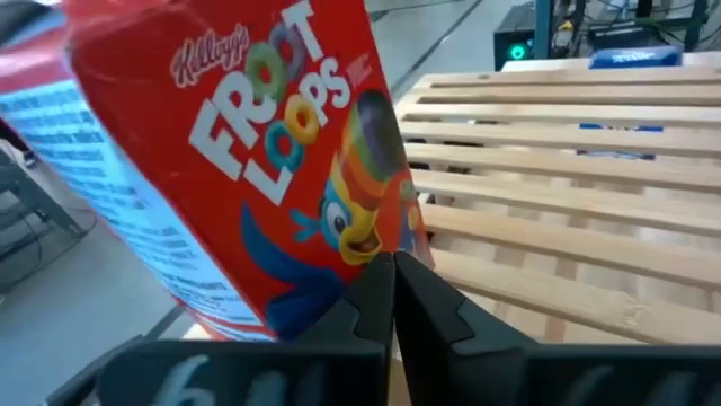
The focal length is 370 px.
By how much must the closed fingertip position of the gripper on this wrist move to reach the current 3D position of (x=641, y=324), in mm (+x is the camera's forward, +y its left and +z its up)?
(5, -78, -18)

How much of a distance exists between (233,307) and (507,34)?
6.879ft

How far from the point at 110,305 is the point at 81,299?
237 mm

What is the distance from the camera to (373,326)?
0.062 meters

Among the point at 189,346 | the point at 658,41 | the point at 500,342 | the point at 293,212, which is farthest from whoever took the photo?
the point at 658,41

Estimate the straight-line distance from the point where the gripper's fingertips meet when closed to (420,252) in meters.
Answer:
0.023

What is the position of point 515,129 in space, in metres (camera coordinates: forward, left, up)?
(0.216, -0.091, 0.046)

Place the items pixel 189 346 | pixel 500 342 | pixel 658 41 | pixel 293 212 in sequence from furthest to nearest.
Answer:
1. pixel 658 41
2. pixel 293 212
3. pixel 500 342
4. pixel 189 346

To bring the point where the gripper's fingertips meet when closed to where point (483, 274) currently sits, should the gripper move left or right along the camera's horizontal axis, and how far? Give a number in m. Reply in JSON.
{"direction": "right", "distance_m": 0.037}

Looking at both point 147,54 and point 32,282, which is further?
point 32,282

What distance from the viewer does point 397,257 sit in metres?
0.100

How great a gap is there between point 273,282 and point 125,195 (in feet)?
0.107

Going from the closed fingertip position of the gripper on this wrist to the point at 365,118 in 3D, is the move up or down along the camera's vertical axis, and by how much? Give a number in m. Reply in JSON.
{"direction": "up", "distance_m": 0.042}

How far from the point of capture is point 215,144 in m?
0.065

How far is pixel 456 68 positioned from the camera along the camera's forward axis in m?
2.768

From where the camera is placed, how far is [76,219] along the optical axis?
2494mm

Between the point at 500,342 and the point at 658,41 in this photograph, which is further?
the point at 658,41

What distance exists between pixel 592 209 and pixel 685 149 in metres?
0.062

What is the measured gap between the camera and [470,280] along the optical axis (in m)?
0.143

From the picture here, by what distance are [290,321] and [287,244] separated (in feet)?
0.061

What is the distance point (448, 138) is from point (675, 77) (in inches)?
5.45

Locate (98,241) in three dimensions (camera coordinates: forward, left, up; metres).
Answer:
(2.230, 1.632, -0.221)

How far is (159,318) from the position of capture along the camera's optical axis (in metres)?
1.608

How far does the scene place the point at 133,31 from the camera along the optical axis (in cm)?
5.3

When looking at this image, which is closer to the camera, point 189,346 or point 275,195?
point 189,346

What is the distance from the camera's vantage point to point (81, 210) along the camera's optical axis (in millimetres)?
2586

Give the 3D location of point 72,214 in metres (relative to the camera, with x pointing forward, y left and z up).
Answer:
(2.557, 2.056, -0.062)
